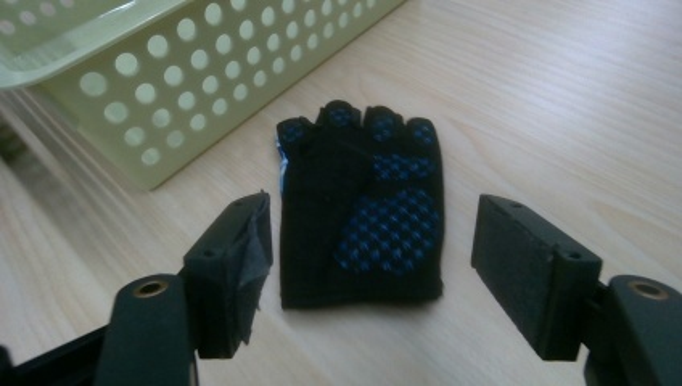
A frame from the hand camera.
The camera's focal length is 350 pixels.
[request] I want to know how far the spot at (454, 346) is from the camera. A rough figure will do.
[reply] Depth: 141 mm.
[request] I want to know how far the black glove at (362, 211) is from the camera. A rough figure will do.
[reply] Depth: 163 mm.
[request] I want to know how far the spot at (98, 216) is from the camera. A rough figure will do.
[reply] Depth: 186 mm.
[request] I want to know how far the spot at (327, 197) is from the camera. A rough figure will do.
[reply] Depth: 163 mm.
[request] I want to know how far the spot at (359, 102) is from the camera. A rough figure will do.
[reply] Depth: 220 mm.
[request] I want to know how far the spot at (529, 362) is from the camera. A rough figure will do.
[reply] Depth: 136 mm.
[request] Do you think the spot at (404, 250) or the spot at (291, 42) is closer to the camera?
[reply] Closer: the spot at (404, 250)
[request] Measure the spot at (404, 250) to the black glove at (362, 211), straight line. A rough figure will do.
[reply] Roughly 26 mm.
